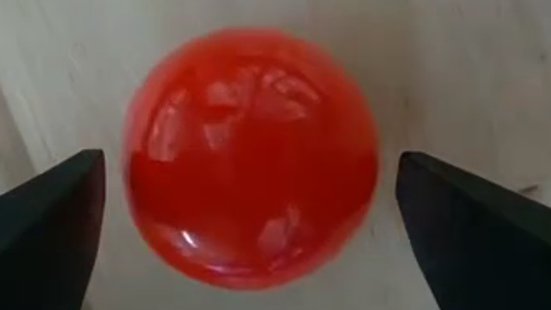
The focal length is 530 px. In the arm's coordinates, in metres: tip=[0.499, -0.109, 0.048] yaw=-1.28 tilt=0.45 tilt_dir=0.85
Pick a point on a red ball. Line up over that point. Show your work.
Red ball: pixel (253, 155)
Going straight down, the gripper lands at: (253, 173)
Gap right in the image ≈ 0.001 m
Gap up in the image ≈ 0.005 m
Image right, in the arm's axes = (cos(yaw), sin(yaw)) = (cos(-1.28), sin(-1.28)) = (0.287, -0.958)
Image up, in the arm's axes = (-sin(yaw), cos(yaw)) = (0.958, 0.287)
Move = gap right × image right + gap up × image up = 0.001 × (0.287, -0.958) + 0.005 × (0.958, 0.287) = (0.005, 0.000) m
Goal = tip + move = (0.499, -0.109) + (0.005, 0.000) = (0.504, -0.109) m
Distance to move = √(0.005² + 0.000²) = 0.005 m
Lined up before the move (within 0.02 m)? 0.005 < 0.02, so yes
